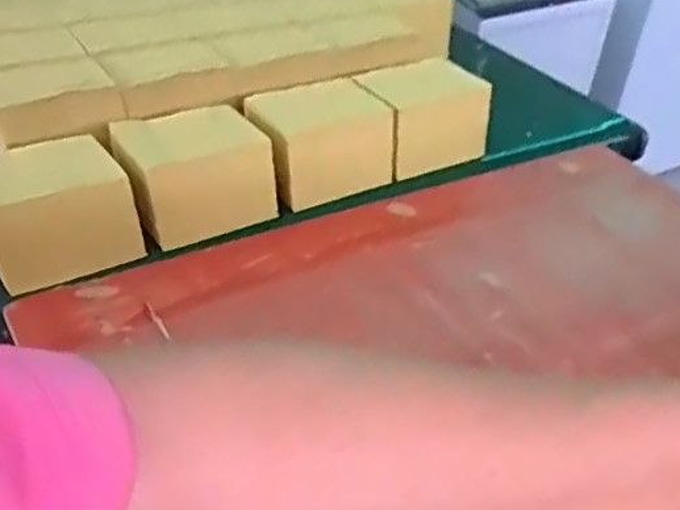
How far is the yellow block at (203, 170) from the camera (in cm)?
95.9
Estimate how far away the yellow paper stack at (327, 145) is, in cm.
103.2
